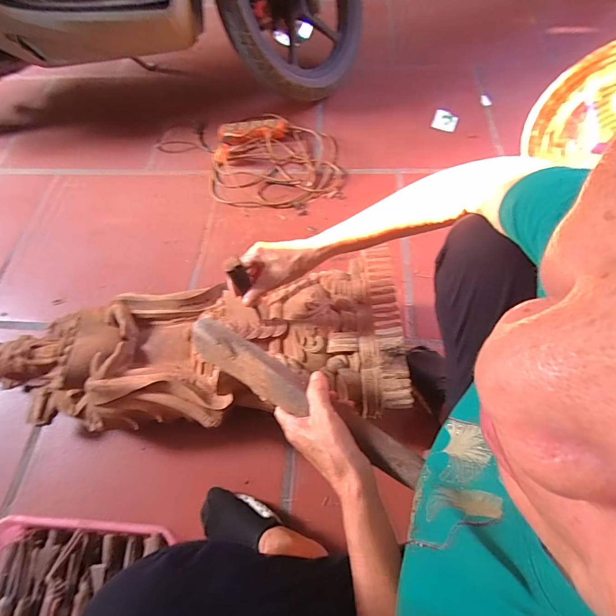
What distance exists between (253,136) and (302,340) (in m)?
0.742

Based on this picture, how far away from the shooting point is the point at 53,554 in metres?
0.563

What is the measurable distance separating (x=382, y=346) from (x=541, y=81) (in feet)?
4.278

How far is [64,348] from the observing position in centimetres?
60.5

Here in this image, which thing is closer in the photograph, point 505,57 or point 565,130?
point 565,130

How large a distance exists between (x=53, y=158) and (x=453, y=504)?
4.638ft

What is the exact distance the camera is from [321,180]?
1.016 m

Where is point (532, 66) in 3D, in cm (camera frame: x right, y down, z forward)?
(77.6, -84.2, 127.3)

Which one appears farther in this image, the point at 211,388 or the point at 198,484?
the point at 198,484

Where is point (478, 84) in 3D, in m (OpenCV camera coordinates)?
(0.570, -0.754, 1.225)

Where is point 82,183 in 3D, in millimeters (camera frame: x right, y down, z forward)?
(-652, -359, 993)

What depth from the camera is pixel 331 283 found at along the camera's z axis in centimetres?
63.1

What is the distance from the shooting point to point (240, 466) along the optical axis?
0.677 metres

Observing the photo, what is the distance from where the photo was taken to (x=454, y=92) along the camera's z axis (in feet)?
3.939

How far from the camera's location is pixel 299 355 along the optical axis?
1.856ft

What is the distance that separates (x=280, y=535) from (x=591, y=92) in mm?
1257

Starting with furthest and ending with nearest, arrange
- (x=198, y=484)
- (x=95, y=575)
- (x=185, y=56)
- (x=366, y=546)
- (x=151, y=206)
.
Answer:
(x=185, y=56), (x=151, y=206), (x=198, y=484), (x=95, y=575), (x=366, y=546)

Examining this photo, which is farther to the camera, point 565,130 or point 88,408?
point 565,130

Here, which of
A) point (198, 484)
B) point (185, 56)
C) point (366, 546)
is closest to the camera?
point (366, 546)

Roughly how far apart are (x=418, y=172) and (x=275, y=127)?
0.429 meters

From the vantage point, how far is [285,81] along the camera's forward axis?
39.51 inches

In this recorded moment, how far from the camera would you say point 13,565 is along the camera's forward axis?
0.548 meters

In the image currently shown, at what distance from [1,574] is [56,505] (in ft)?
0.397
